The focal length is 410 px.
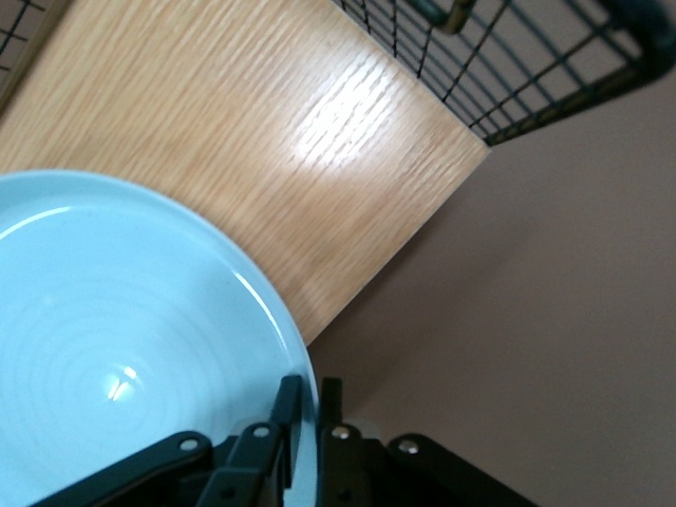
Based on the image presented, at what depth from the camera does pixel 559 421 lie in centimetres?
31.6

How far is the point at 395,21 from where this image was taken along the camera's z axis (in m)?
0.28

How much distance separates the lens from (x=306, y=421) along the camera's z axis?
5.91 inches

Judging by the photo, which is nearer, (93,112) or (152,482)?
(152,482)

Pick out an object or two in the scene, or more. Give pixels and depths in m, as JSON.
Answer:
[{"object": "plate", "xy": [107, 349], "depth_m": 0.157}]

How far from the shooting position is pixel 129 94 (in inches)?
5.79

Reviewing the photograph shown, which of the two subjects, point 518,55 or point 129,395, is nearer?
point 129,395

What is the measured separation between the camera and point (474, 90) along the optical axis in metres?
0.28

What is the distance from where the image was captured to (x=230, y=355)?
0.15 meters

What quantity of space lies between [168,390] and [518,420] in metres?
0.27

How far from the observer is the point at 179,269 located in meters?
0.15

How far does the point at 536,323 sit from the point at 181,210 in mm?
269

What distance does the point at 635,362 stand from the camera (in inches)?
11.86

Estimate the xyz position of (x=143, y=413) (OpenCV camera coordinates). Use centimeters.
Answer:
(-7.8, 6.3, 16.1)

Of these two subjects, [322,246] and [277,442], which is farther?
[322,246]

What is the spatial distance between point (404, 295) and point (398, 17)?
200mm

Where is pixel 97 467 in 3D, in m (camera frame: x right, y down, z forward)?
(-0.099, 0.087, 0.165)

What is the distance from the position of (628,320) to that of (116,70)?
34.8 cm
